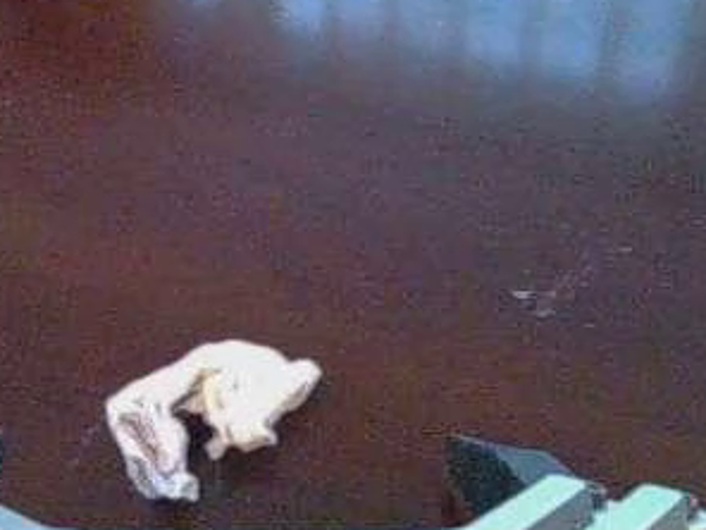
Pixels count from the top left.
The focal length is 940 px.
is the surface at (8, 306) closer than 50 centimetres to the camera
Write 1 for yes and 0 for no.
1
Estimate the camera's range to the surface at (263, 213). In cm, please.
29.8 centimetres
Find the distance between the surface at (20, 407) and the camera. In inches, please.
9.5 inches
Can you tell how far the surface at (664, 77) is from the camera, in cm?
34.9 centimetres
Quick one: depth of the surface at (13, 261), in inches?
11.1 inches
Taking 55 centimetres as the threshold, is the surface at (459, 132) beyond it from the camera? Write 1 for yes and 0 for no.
0
